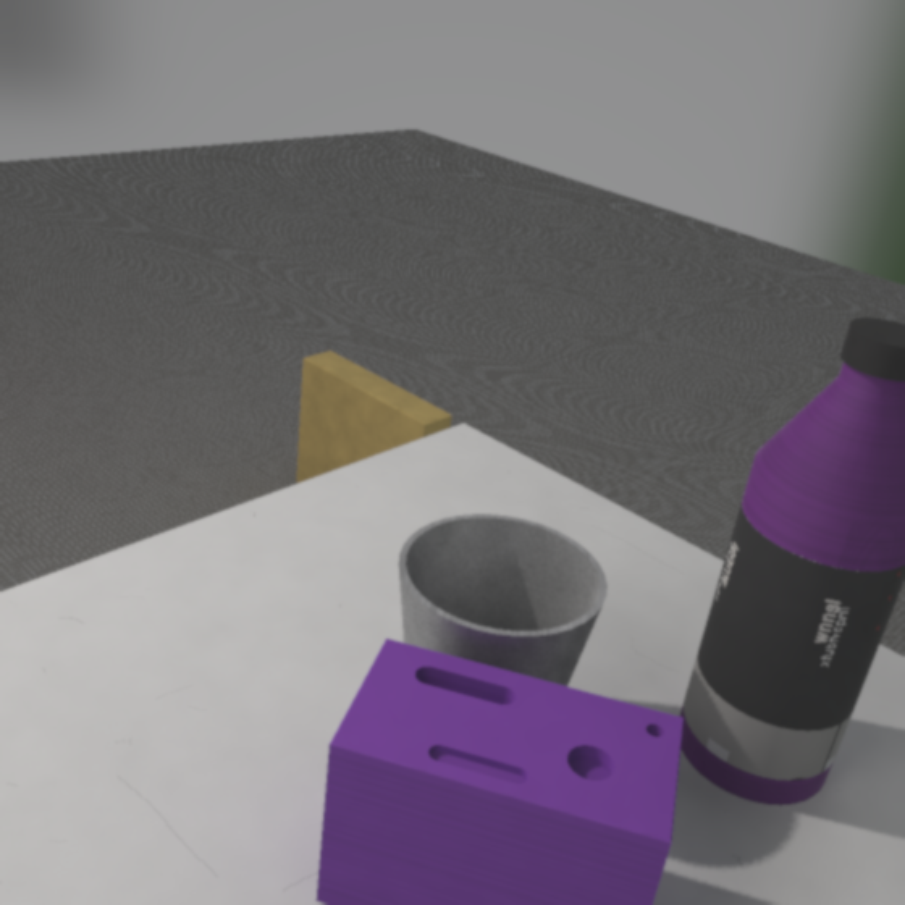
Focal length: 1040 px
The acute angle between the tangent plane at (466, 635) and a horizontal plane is 83°.
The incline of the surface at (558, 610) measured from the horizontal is 81°.
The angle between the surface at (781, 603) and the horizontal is 90°.
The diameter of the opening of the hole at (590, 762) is 0.6 inches.
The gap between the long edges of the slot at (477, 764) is 0.3 inches.
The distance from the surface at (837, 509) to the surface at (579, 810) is 5.8 inches.
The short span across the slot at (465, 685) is 0.4 inches.
